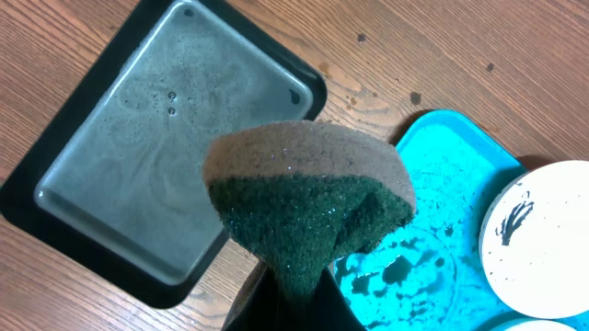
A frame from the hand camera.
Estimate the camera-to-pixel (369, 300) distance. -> I'd say 33.8 cm.
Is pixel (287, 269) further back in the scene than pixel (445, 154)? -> No.
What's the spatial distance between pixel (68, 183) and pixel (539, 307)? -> Roughly 53.8 cm in a straight line.
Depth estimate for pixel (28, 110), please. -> The camera is 28.8 cm from pixel (28, 110).
